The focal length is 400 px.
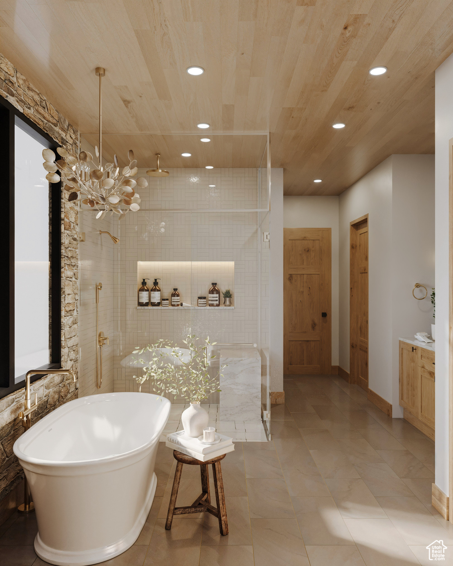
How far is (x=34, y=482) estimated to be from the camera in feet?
6.35

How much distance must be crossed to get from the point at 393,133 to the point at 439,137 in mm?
1160

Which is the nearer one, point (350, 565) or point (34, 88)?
point (350, 565)

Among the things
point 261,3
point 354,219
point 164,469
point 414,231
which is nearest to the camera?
point 261,3

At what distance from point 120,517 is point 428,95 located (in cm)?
329

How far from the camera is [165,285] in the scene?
366cm

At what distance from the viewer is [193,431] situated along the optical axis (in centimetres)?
237

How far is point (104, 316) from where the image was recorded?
3.63 meters

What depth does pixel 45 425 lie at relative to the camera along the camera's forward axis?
2.43 metres

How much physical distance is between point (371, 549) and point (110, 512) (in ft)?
4.54

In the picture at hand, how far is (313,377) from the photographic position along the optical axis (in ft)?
19.9

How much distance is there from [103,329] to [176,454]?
1.64 metres

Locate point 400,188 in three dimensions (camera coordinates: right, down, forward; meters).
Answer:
(1.83, -0.99, 4.23)

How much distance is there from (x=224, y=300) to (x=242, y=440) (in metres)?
1.26

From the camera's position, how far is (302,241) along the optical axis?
6.29 metres

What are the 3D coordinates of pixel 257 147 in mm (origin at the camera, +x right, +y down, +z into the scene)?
(279, -1240, 3680)

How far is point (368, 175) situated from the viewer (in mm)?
4969

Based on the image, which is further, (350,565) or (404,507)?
(404,507)

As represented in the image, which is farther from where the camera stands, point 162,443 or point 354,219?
point 354,219

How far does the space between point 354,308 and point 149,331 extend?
322 centimetres

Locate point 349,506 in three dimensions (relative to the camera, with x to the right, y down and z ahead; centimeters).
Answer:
(78, 141, 254)

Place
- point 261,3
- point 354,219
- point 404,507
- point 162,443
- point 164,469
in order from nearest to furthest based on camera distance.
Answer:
point 261,3, point 404,507, point 164,469, point 162,443, point 354,219

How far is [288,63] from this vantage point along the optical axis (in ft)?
7.97
